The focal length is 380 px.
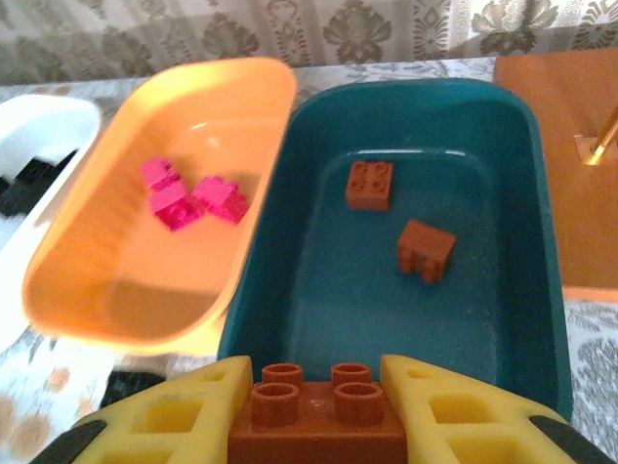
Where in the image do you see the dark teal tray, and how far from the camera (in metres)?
(543, 192), 0.202 metres

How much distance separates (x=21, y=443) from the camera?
0.269 meters

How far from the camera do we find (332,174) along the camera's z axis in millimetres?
317

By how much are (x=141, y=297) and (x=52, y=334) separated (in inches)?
2.97

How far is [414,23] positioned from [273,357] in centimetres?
32.4

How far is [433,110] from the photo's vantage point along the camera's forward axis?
0.903 feet

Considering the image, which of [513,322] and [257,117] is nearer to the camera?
[513,322]

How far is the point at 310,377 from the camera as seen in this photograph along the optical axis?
0.801ft

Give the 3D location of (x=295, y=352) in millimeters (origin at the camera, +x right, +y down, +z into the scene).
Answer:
(-9, 80, 254)

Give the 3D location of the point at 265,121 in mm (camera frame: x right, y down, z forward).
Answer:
(-41, -104, 358)

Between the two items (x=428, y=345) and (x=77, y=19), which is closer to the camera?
(x=428, y=345)

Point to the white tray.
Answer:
[35, 125]

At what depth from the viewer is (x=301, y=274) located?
0.279m

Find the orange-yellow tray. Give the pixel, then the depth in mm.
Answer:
(95, 280), 304 mm

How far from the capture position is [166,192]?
307mm

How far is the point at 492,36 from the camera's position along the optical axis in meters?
0.353

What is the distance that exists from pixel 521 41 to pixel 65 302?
17.56 inches

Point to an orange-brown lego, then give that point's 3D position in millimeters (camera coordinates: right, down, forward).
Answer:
(318, 422), at (2, 36, 72)

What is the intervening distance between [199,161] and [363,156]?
156 millimetres

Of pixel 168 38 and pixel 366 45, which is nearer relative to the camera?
pixel 366 45

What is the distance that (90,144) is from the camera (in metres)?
0.317
